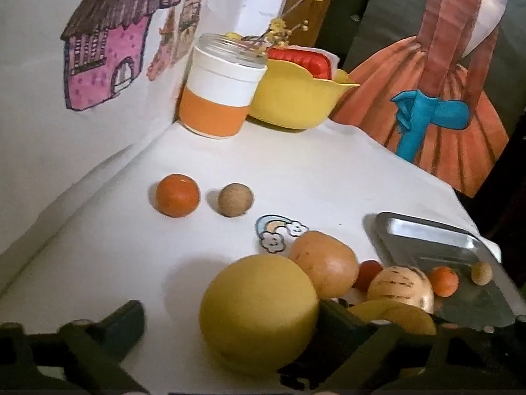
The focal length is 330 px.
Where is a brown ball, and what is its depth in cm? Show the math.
Position in the image: (235, 198)
Edges: (216, 200), (254, 200)
Size in pixels = 254 - 216 = 38 px
Actual size ≈ 2.9 cm
Depth = focal length * actual size / size in pixels = 330 * 2.9 / 38 = 25.2 cm
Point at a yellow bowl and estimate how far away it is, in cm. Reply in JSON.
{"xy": [293, 100], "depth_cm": 39.2}
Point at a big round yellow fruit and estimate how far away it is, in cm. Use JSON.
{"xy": [259, 312], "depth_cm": 12.9}
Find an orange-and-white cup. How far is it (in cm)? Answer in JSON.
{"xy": [220, 92], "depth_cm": 32.3}
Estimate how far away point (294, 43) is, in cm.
51.9
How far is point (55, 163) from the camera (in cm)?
14.5
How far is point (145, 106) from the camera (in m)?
0.225
